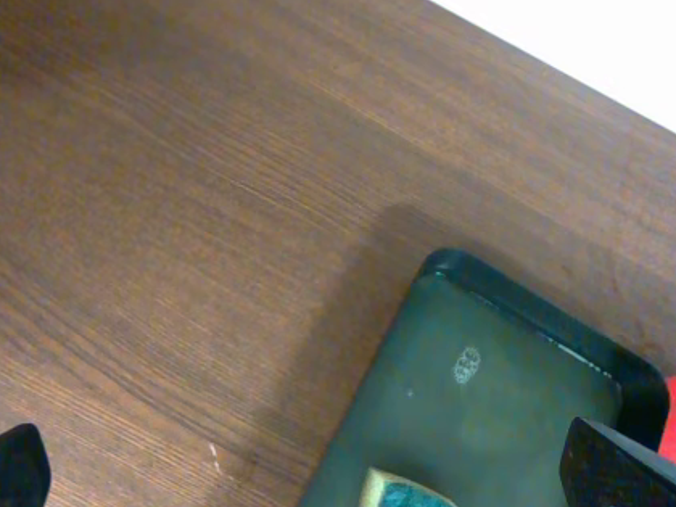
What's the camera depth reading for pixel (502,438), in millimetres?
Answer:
357
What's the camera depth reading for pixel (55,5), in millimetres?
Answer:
396
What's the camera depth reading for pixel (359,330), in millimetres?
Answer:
364
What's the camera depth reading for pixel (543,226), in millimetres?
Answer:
429
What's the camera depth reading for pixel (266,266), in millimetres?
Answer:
364
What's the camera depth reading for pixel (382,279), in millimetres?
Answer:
381
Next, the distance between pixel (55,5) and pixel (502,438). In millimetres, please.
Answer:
462
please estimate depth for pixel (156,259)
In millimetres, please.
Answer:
348
